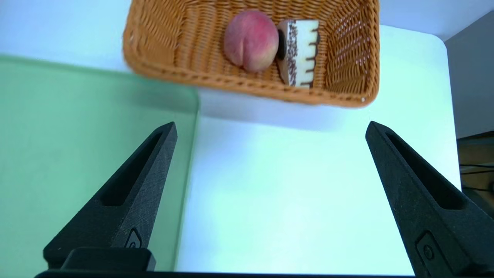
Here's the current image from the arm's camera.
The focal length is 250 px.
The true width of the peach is 7 cm.
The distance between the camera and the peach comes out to 30 cm.
